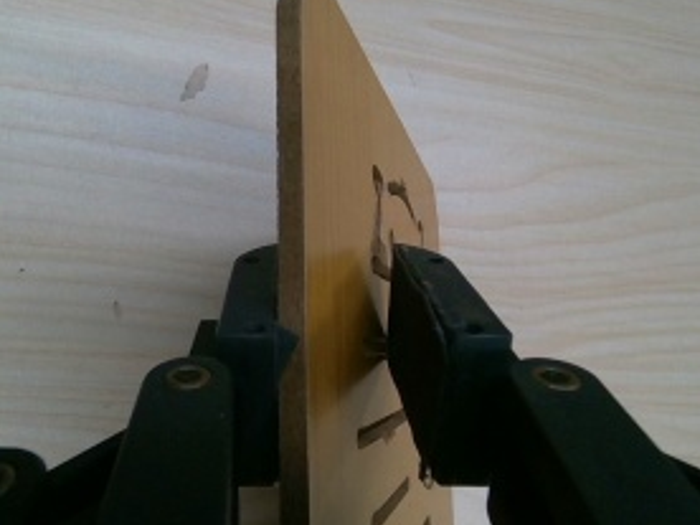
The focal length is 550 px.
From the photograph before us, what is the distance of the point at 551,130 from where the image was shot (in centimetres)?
24.3

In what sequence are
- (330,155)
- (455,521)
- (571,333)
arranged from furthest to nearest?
(571,333) → (455,521) → (330,155)

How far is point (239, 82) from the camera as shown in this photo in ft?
0.627

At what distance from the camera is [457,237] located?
215 millimetres

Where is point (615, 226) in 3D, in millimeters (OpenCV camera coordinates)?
(112, -15, 247)

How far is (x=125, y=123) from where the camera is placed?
173 mm

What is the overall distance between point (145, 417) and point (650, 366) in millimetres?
234

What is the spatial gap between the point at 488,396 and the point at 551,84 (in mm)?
203

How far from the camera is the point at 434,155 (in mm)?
218

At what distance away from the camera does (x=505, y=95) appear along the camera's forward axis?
0.777ft

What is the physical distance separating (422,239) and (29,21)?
14.5 centimetres

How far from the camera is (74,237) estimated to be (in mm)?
162

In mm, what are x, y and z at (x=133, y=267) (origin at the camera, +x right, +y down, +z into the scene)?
(-68, 2, 167)

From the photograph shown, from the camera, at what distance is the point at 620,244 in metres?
0.246

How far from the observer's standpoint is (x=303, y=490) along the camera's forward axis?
0.243 feet

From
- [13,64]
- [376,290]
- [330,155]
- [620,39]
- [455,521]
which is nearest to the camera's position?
[330,155]

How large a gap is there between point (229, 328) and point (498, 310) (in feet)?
0.518

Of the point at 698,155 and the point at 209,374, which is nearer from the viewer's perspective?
the point at 209,374

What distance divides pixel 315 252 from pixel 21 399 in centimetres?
11.8

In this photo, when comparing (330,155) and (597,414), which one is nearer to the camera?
(597,414)

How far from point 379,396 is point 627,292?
0.174 metres

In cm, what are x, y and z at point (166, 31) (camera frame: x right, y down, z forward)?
(-6.3, -7.9, 18.4)

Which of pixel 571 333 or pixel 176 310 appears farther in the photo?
pixel 571 333
